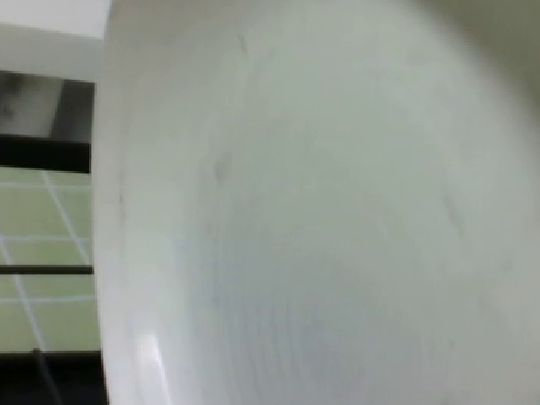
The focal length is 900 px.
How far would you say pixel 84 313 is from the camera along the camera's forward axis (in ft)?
1.395

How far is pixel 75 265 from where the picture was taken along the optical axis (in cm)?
45.1

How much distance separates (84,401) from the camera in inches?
13.82

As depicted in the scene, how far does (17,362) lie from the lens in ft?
1.154

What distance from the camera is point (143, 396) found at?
249 millimetres

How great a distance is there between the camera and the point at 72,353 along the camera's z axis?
0.366m

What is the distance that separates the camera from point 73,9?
0.634 m

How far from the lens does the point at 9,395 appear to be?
1.123 feet
